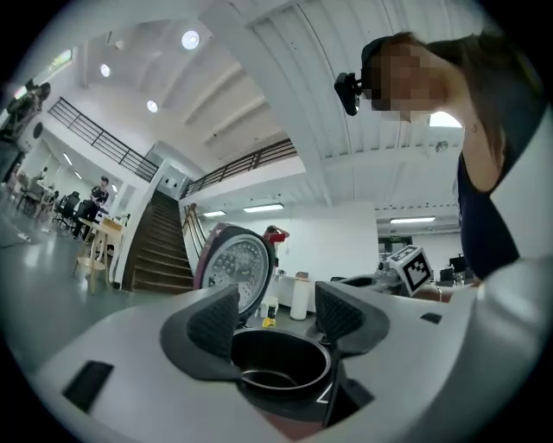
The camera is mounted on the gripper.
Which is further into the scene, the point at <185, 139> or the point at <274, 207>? The point at <185, 139>
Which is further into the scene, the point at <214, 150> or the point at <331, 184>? The point at <214, 150>
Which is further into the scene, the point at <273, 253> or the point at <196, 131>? The point at <196, 131>
